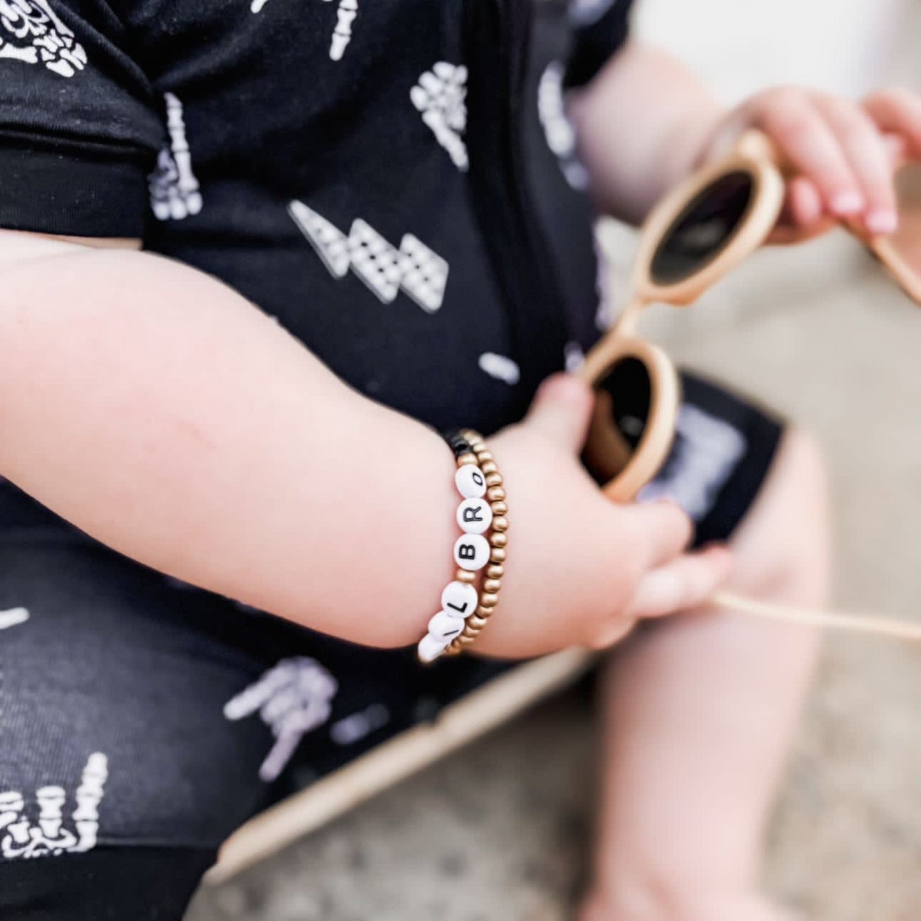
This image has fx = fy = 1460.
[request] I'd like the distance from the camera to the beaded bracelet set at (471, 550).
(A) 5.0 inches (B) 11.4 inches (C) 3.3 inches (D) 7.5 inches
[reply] B
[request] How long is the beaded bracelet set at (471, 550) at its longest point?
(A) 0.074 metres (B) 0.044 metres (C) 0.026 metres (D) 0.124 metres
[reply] B
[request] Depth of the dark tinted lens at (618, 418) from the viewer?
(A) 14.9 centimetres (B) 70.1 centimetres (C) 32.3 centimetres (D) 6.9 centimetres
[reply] C
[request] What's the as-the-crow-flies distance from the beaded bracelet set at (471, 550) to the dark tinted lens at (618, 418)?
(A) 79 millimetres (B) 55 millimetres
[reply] B
